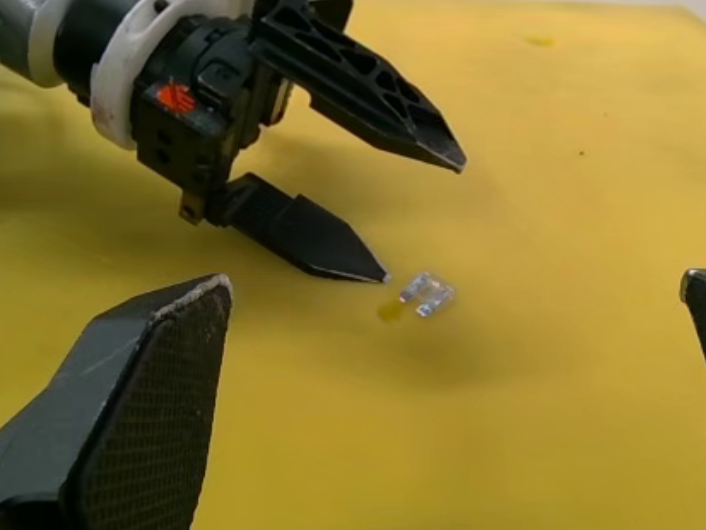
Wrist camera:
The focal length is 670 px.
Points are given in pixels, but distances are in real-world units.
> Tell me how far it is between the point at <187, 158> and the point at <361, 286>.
About 82 millimeters.
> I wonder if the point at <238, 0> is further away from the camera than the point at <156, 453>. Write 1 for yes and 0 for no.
1
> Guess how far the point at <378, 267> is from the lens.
I'd estimate 273 millimeters.
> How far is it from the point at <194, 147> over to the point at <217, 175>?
Somewhere around 19 millimeters.
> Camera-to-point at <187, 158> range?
Approximately 242 millimeters.
